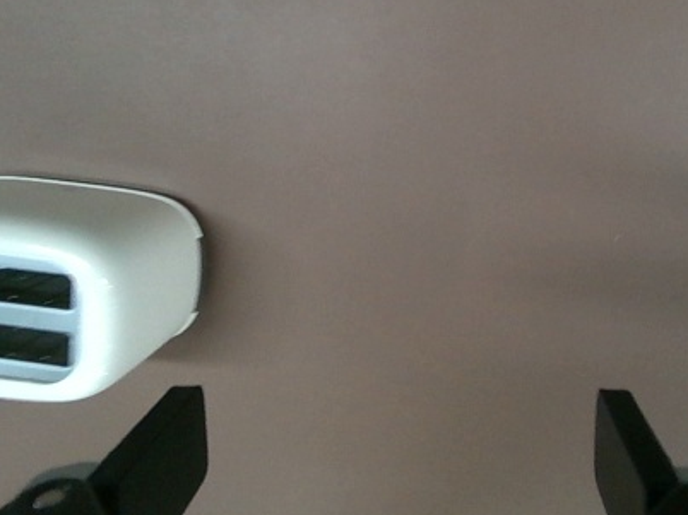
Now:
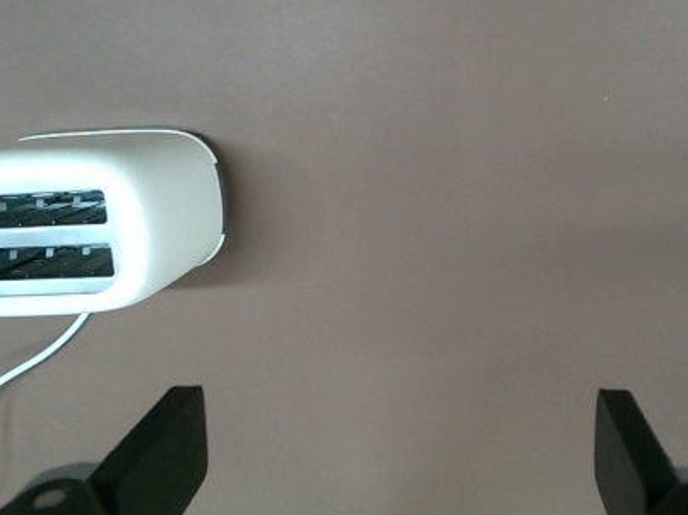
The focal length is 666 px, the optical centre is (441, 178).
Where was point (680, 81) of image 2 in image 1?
out of view
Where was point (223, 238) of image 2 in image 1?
[194, 316]
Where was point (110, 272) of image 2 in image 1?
[67, 363]
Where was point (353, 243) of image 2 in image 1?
[329, 341]
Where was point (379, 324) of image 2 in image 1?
[342, 427]
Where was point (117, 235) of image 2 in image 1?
[79, 324]
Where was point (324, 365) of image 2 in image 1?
[277, 460]
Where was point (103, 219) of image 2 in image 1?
[66, 304]
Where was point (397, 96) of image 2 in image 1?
[402, 198]
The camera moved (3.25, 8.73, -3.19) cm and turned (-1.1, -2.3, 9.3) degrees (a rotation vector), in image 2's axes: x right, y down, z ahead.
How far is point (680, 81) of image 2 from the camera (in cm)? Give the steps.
Same point in image 1: out of view, so can't triangulate
Estimated depth ≈ 61.7 cm
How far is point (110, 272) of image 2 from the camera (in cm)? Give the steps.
Same point in image 1: (67, 363)
Lens distortion: small
With the camera's turn undone = (67, 363) rotated by (1.1, 2.3, -9.3) degrees = (136, 400)
Parallax in y = 400 − 272 = 128 px
Pixels from centre = 400 − 178 = 222 px
Depth = (focal length × move down − pixels from centre × move ahead) / parallax = (666 × 8.73 − 222 × (-3.19)) / 128 = (5814.18 − (-708.18)) / 128 = 6522.36 / 128 = 51.0 cm
